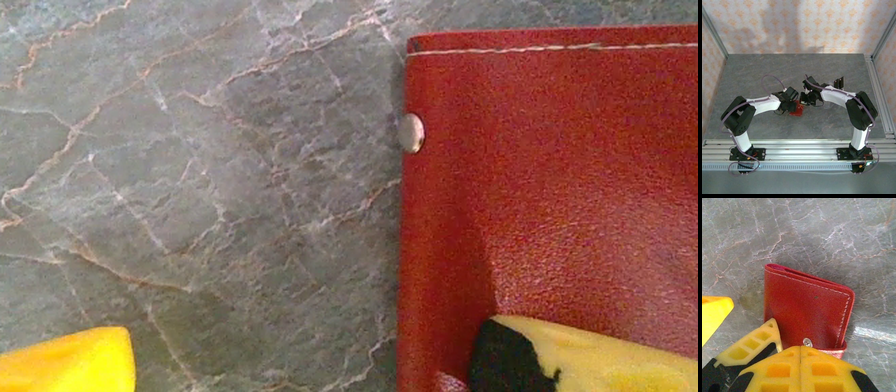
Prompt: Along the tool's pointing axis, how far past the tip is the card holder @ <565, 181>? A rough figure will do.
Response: 6 millimeters

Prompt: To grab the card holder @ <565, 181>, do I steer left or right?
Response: Right

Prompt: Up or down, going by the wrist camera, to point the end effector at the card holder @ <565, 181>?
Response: Up

